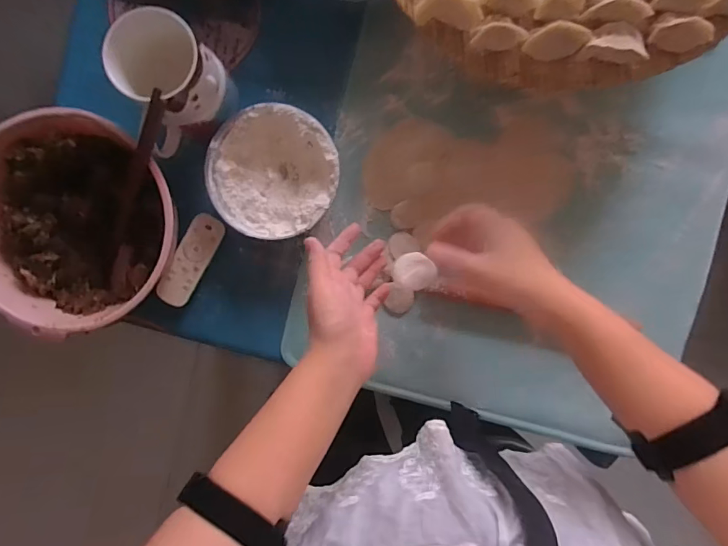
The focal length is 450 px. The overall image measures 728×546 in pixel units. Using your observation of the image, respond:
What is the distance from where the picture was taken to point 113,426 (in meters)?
1.562

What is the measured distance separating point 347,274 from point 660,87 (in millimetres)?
406

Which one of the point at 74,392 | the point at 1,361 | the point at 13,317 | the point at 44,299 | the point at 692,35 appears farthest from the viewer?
the point at 74,392

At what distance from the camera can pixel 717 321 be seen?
1325 millimetres

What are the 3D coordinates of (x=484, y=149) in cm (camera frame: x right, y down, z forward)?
(13.5, -13.9, 50.4)

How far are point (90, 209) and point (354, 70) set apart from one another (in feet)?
1.085

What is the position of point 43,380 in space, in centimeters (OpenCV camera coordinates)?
(-97.7, 32.8, 134.5)

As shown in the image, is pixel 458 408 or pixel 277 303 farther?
pixel 277 303

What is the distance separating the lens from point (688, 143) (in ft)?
1.672

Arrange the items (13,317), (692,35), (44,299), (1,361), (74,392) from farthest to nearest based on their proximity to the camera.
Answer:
(74,392) > (1,361) > (44,299) > (13,317) > (692,35)

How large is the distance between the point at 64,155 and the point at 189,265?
0.162 meters

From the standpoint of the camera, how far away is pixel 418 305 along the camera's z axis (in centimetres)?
52.2

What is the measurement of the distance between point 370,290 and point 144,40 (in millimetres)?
324

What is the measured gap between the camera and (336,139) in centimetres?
51.4

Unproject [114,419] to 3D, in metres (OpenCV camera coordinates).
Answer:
(-0.883, 0.518, 1.570)

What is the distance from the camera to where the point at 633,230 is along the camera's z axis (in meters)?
0.515

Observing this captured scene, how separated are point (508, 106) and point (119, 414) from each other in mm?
1658

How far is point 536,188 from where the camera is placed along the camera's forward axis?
50.3 cm

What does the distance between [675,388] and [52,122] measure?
563 millimetres

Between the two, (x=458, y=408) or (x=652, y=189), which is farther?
(x=652, y=189)

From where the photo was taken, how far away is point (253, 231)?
47.7cm

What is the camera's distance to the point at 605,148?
0.514m

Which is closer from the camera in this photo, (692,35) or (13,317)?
(692,35)
